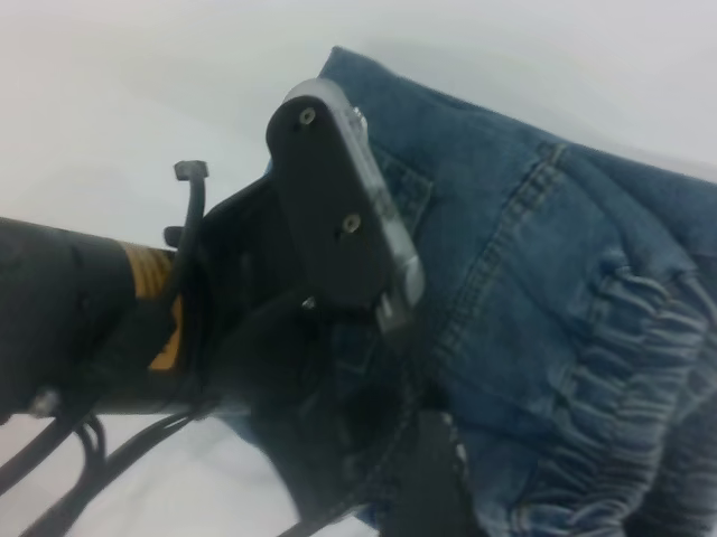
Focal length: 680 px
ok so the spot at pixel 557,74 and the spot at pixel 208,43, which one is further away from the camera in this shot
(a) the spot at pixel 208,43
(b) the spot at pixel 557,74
a

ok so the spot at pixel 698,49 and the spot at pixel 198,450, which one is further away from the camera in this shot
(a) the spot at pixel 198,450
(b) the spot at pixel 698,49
a

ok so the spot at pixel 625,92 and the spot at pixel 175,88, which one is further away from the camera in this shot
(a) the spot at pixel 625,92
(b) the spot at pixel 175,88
b

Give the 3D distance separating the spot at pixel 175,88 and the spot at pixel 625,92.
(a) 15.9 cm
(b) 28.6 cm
b

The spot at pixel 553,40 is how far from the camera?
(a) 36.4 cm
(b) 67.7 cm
a

